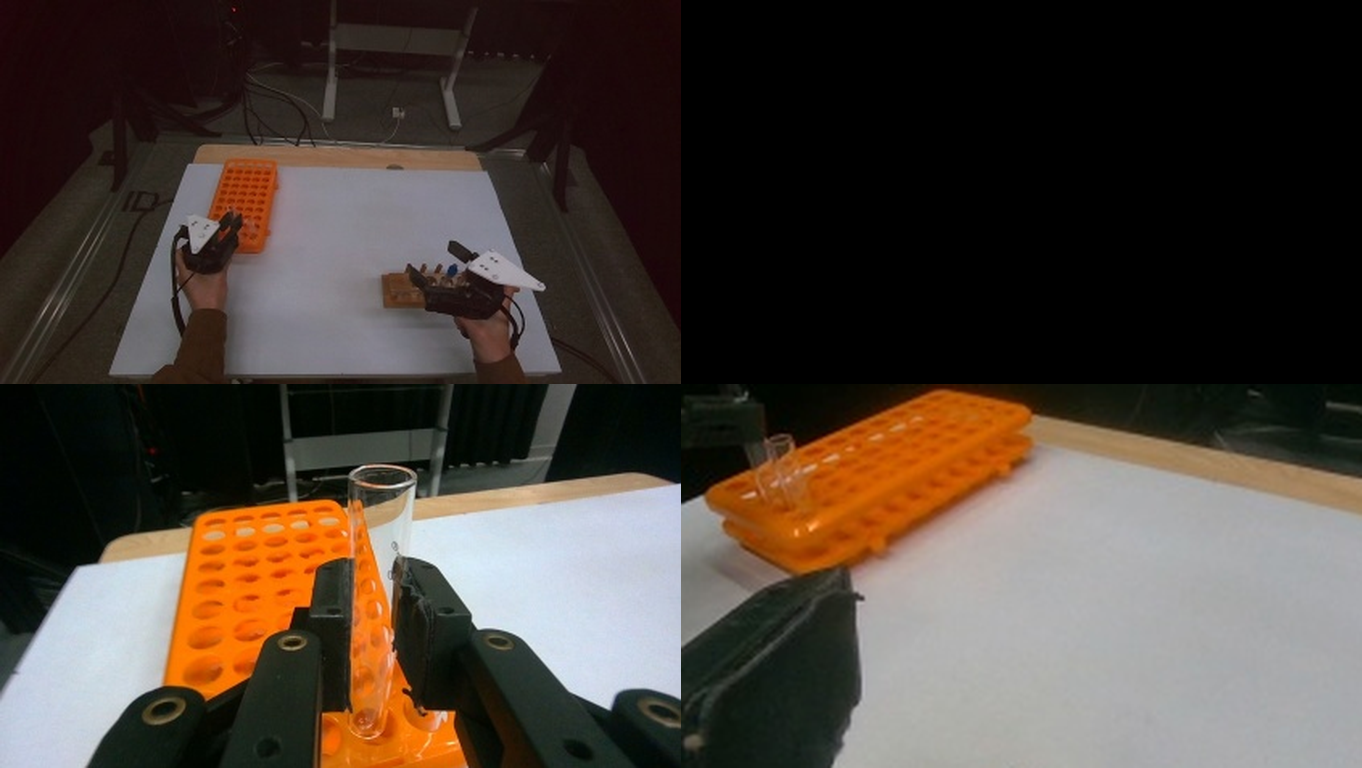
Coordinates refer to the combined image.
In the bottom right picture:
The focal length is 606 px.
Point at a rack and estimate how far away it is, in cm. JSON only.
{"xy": [885, 457], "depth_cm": 47.0}
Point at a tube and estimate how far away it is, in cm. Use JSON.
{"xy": [782, 465], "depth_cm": 39.3}
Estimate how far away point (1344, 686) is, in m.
0.306
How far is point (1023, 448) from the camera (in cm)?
53.3
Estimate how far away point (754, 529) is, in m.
0.410
